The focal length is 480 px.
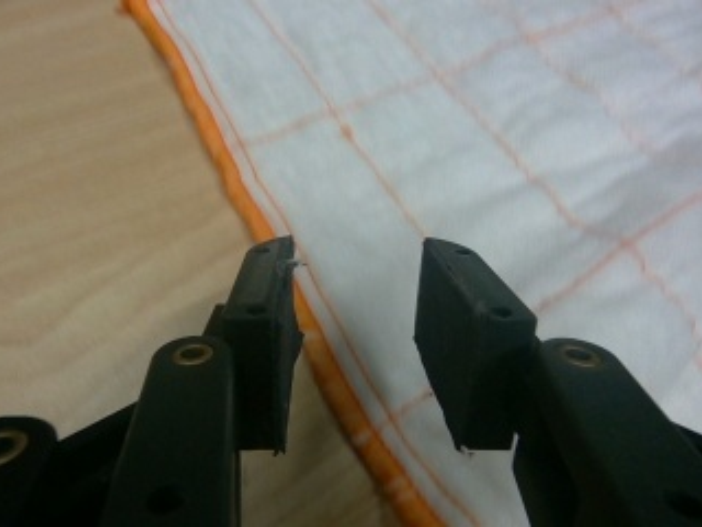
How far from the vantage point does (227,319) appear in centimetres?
7.3

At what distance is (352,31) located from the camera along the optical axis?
0.631ft

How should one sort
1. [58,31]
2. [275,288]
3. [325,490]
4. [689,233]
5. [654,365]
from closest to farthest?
[275,288] < [325,490] < [654,365] < [689,233] < [58,31]

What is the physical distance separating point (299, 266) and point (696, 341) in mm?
110

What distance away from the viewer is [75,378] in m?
0.115

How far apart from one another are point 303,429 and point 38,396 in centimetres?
6.7

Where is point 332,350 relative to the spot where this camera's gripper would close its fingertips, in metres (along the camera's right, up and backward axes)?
(-0.006, -0.015, -0.011)

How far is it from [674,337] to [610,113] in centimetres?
8.6

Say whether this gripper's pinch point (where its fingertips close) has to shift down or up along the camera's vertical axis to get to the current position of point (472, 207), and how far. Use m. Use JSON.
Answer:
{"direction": "up", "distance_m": 0.025}

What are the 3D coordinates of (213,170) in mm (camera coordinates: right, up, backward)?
(-45, 30, -152)

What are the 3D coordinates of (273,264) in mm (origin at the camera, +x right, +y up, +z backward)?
(-15, 0, -90)

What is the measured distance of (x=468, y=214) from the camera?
15.1 cm

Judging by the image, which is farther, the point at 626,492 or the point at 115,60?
the point at 115,60

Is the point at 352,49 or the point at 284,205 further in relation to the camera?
the point at 352,49

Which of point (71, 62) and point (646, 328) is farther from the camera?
point (71, 62)

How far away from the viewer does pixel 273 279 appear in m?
0.084

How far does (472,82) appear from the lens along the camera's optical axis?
0.598ft

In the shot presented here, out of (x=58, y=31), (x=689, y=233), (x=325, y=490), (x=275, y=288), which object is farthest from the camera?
(x=58, y=31)

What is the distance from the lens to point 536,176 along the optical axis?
161 mm

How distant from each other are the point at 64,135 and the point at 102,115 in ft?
0.047

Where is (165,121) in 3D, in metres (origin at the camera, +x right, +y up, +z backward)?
(-0.064, 0.049, -0.160)

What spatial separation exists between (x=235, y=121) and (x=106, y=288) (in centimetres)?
7.2

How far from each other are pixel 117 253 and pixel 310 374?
6.7 centimetres

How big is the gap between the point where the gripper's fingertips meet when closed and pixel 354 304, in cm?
1.9

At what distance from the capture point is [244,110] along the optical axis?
0.166 meters

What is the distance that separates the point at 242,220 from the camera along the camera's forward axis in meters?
0.143

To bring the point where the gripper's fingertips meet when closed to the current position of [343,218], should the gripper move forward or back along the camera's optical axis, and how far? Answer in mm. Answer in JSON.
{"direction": "forward", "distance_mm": 33}
